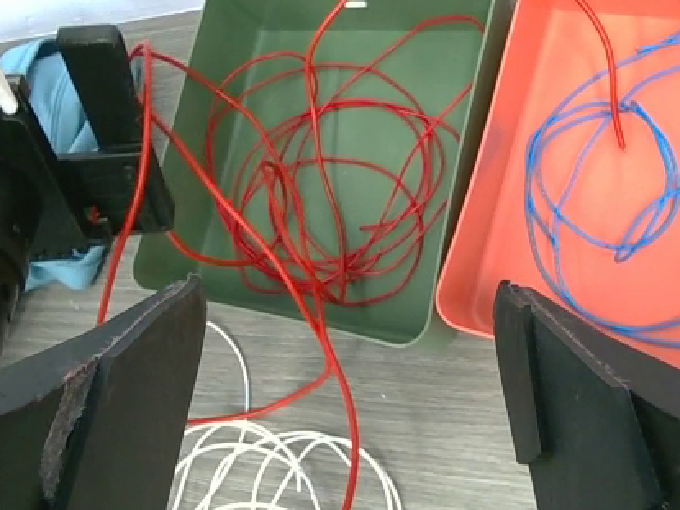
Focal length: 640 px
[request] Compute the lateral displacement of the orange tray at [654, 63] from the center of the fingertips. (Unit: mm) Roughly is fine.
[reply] right by 158
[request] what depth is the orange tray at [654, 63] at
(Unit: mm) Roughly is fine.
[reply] 341
